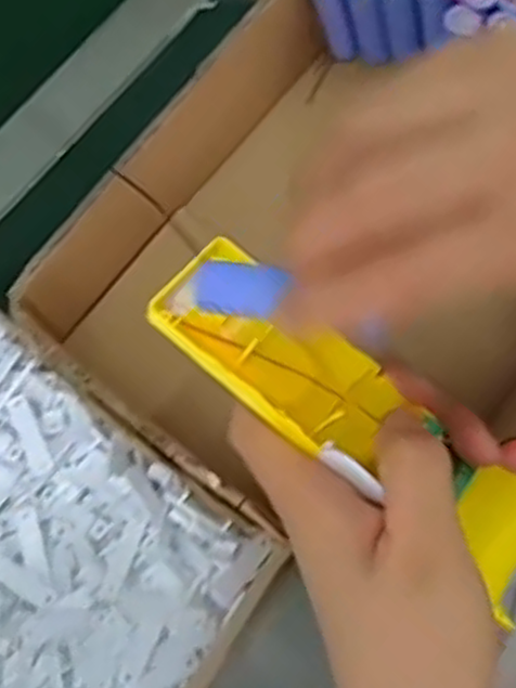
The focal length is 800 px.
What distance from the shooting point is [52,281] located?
0.382m

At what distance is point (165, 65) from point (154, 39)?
0.018 meters

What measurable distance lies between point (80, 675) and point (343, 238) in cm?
24.9

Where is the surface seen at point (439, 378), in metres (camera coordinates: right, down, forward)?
(0.078, 0.014, 0.340)

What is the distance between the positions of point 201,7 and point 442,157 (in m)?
0.340

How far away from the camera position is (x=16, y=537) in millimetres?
390

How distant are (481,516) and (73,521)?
195 millimetres

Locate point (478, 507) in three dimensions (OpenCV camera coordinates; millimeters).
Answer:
(82, 60, 299)

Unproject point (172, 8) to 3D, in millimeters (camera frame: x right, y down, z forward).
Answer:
(-53, -211, 486)

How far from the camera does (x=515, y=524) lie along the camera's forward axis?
0.296 metres

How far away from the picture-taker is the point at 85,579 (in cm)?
37.7

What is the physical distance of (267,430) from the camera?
283mm

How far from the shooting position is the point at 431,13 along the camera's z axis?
0.401 meters

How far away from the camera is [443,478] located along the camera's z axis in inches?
9.82

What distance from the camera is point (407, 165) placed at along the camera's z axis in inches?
7.77

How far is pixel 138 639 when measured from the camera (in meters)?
0.350
